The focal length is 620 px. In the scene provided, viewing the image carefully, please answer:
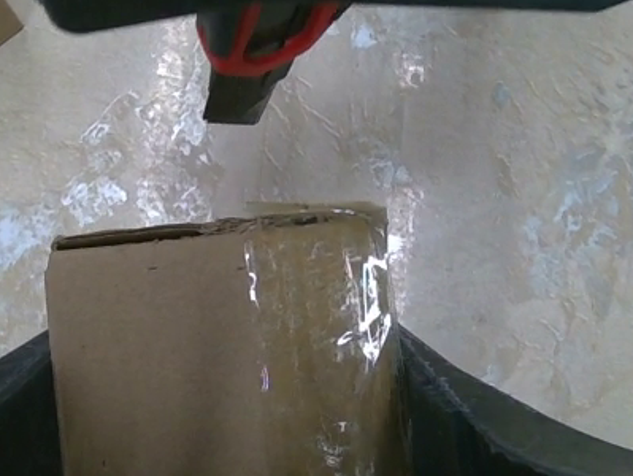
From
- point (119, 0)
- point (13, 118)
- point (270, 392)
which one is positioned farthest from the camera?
point (13, 118)

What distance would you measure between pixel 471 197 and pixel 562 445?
152 mm

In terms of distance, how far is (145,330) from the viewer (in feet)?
0.34

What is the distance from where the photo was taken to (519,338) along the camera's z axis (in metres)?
0.22

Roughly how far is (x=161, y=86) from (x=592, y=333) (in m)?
0.18

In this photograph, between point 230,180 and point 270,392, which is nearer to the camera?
point 270,392

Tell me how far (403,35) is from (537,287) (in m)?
0.10

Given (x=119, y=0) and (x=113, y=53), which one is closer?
(x=119, y=0)

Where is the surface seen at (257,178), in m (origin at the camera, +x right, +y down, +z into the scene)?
(-0.021, -0.021, 0.217)

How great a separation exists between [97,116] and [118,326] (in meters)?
0.13

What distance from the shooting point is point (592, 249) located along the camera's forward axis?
22.8 cm

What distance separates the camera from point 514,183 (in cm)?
22.7

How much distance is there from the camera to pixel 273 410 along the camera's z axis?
0.10m

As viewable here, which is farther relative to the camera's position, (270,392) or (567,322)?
(567,322)

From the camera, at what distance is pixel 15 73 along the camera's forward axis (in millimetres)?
211

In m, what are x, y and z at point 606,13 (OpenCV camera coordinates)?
(0.109, -0.084, 0.239)

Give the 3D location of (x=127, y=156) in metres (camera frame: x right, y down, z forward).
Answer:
(-0.066, -0.029, 0.212)

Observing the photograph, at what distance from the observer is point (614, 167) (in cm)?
23.3

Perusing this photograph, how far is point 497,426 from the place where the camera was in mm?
88

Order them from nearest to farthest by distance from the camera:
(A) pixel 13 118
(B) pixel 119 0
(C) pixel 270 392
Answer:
(B) pixel 119 0, (C) pixel 270 392, (A) pixel 13 118

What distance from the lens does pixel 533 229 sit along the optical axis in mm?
227

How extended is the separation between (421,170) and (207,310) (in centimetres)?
13.7

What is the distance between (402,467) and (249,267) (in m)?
0.04
